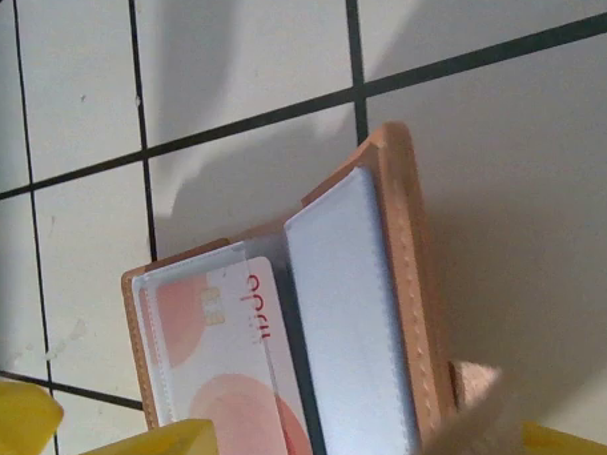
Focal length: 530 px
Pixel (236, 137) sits 0.172m from the camera.
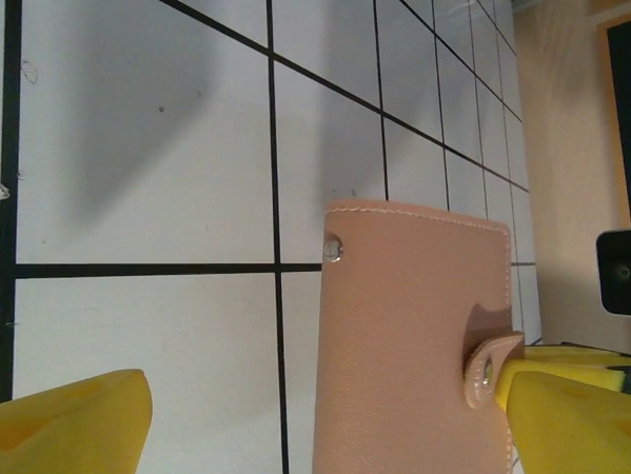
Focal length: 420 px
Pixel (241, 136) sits 0.176m from the camera.
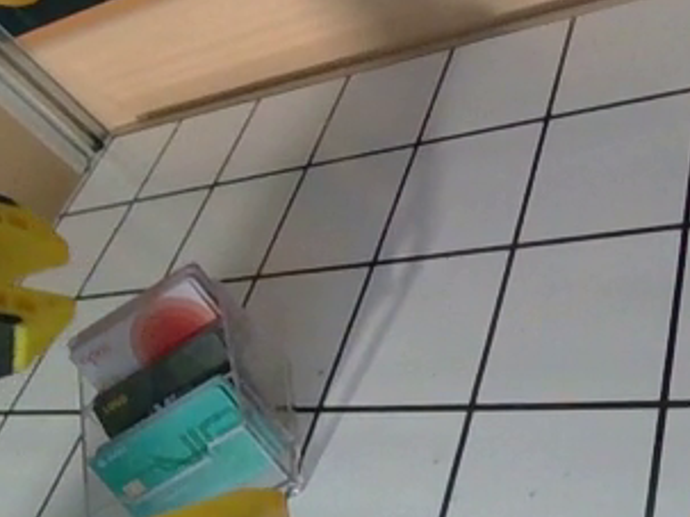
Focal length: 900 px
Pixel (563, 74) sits 0.565m from the camera.
